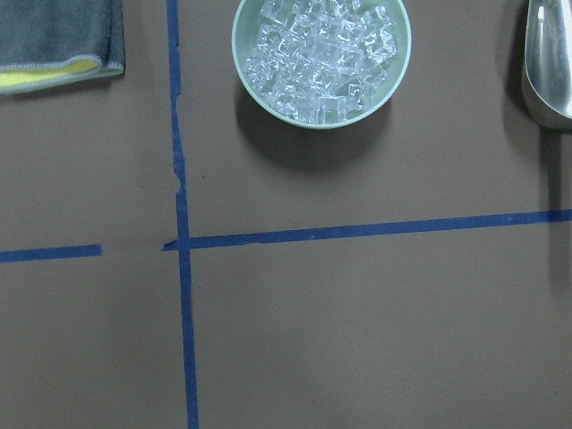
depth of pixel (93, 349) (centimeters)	36
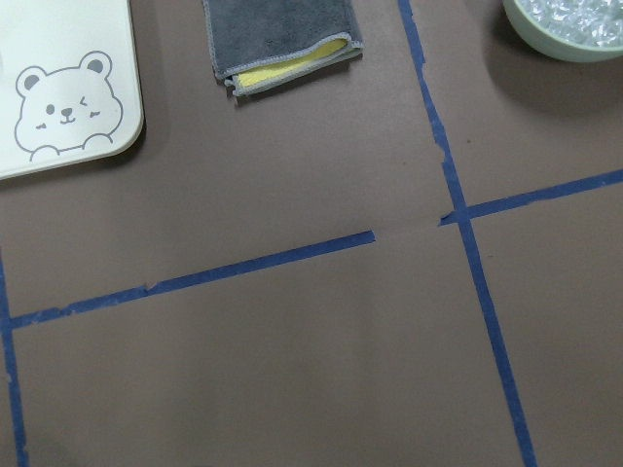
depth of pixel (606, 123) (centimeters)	36
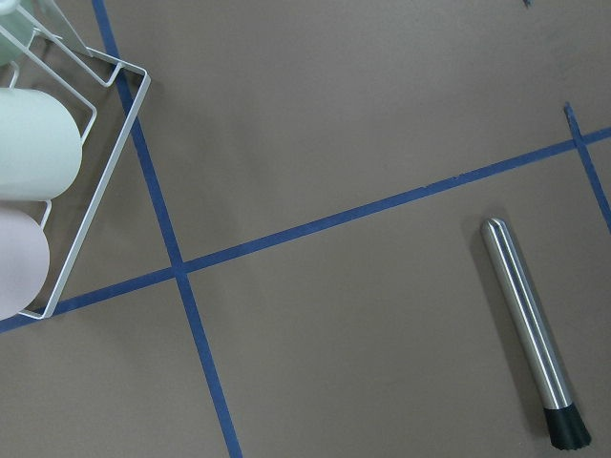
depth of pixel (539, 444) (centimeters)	40
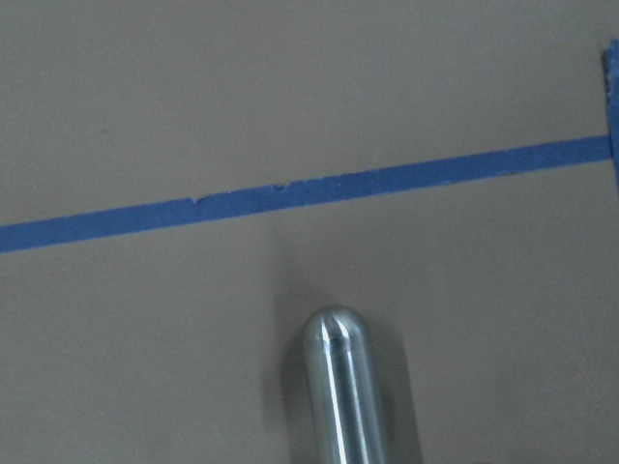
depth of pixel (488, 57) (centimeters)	18
